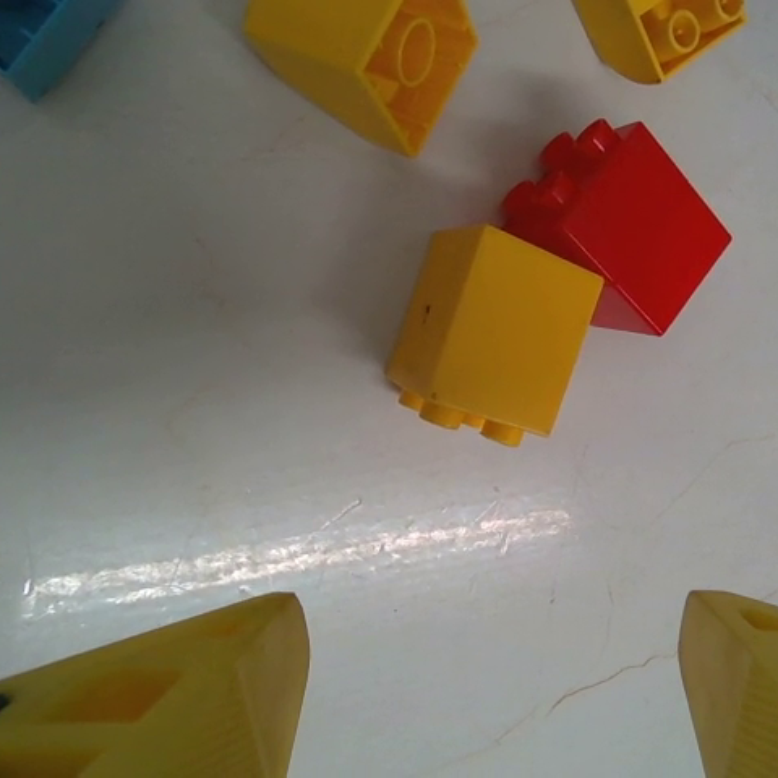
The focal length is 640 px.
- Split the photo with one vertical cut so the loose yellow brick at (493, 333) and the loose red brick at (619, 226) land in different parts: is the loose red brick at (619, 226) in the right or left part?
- right
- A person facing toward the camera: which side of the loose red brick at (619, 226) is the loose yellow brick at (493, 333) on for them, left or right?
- right
